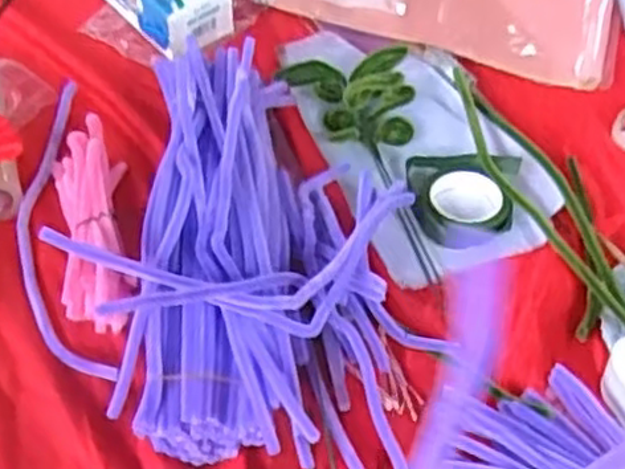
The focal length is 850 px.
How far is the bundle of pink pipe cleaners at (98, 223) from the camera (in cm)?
55.4
